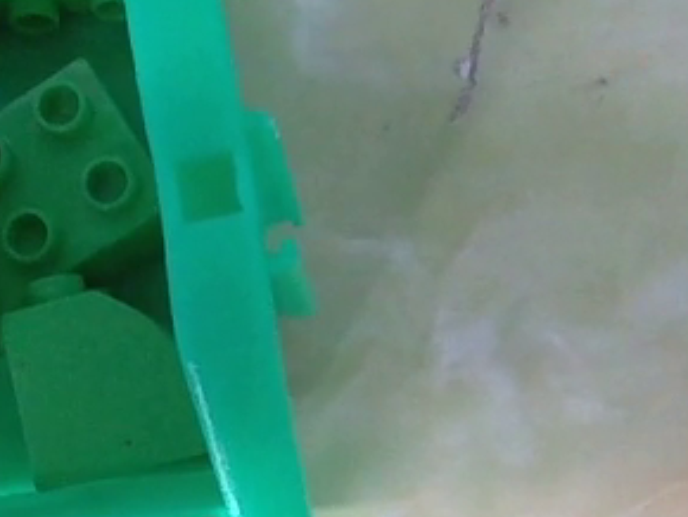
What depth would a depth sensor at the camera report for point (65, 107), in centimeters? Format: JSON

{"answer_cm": 16.0}

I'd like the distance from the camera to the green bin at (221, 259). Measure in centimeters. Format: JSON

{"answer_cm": 9.7}

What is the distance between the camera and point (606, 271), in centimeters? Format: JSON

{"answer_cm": 17.2}

